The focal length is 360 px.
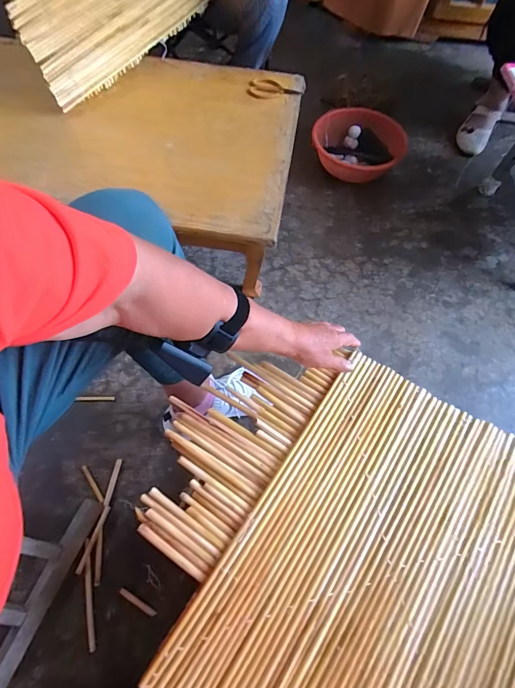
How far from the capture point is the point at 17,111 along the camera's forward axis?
806 mm

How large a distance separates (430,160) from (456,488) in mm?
1076

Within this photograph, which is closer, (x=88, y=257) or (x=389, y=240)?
(x=88, y=257)

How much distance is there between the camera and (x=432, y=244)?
995 mm

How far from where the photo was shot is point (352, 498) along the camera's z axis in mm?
455

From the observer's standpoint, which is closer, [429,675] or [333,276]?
[429,675]

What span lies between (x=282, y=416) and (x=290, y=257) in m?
0.56

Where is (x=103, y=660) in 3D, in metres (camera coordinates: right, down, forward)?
(-0.250, 0.513, 0.580)

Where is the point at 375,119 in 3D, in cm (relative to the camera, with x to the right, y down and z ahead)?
(35.2, -66.7, 106.1)

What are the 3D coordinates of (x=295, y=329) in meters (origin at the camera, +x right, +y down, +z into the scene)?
(0.047, -0.018, 0.437)

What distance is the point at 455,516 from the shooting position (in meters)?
0.45

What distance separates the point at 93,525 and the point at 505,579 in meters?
0.64

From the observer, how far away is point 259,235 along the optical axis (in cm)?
65.7

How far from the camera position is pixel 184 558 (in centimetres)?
42.7

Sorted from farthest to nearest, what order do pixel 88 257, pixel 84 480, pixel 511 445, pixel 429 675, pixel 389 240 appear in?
pixel 389 240
pixel 84 480
pixel 511 445
pixel 429 675
pixel 88 257

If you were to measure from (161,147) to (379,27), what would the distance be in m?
1.28

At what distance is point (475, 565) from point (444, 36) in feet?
5.95

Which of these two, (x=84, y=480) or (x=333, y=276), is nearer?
(x=84, y=480)

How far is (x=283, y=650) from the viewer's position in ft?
1.26

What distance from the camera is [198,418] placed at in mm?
507

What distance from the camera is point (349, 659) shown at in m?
0.38

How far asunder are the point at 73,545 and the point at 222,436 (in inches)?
15.19

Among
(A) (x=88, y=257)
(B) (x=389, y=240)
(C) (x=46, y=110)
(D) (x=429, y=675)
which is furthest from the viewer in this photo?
(B) (x=389, y=240)
